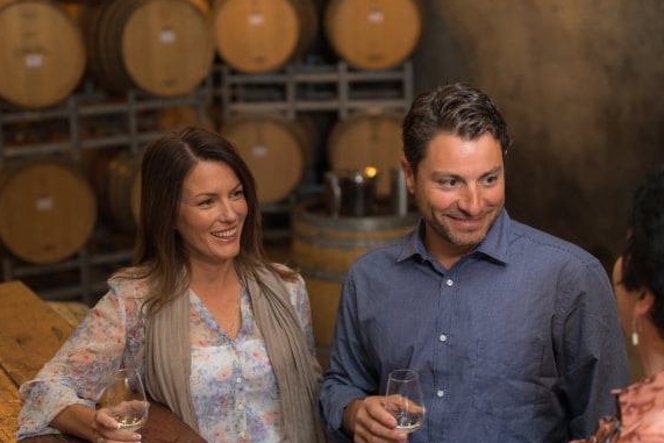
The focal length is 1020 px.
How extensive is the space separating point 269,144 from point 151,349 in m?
5.27

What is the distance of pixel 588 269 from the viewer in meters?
2.18

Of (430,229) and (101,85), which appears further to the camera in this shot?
(101,85)

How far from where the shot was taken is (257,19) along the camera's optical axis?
24.7 ft

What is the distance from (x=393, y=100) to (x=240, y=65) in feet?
4.44

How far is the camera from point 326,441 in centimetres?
251

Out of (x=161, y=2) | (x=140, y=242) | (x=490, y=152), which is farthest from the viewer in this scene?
(x=161, y=2)

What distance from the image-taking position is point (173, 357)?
7.92 feet

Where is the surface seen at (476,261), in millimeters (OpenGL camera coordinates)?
(316, -87, -2242)

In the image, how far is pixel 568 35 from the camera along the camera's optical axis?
745 cm

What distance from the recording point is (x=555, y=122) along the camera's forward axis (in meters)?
7.70

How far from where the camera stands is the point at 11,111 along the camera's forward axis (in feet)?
22.6

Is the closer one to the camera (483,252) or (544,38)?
(483,252)

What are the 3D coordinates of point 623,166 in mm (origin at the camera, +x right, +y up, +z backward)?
(2042, 381, -7200)

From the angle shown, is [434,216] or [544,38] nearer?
[434,216]

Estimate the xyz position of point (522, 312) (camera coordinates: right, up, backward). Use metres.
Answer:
(0.41, -0.19, -2.19)

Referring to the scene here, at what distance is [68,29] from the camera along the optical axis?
6439 millimetres

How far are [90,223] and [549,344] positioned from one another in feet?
16.7

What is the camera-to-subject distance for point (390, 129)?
7826 mm

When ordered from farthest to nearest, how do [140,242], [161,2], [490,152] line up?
[161,2]
[140,242]
[490,152]

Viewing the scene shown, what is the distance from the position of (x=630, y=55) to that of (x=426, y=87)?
2.13 m

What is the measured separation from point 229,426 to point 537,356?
77cm

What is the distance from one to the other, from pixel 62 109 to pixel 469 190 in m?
5.24
